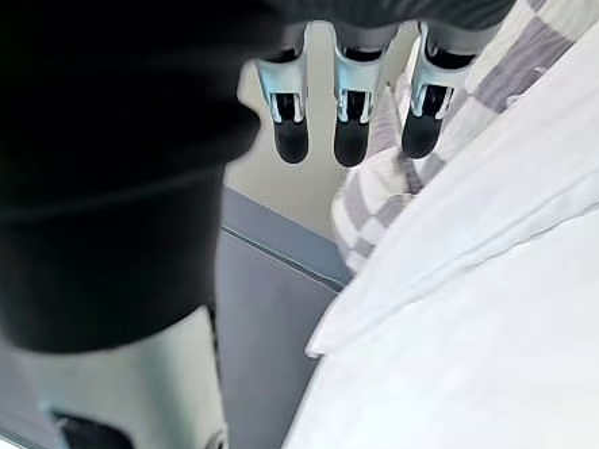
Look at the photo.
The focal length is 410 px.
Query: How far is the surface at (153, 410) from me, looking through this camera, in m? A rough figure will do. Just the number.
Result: 0.06
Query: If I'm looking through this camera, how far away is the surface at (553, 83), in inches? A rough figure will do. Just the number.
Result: 21
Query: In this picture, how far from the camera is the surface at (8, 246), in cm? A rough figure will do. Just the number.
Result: 5
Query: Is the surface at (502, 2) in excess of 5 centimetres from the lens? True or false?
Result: True
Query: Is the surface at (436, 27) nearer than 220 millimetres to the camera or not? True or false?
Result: True
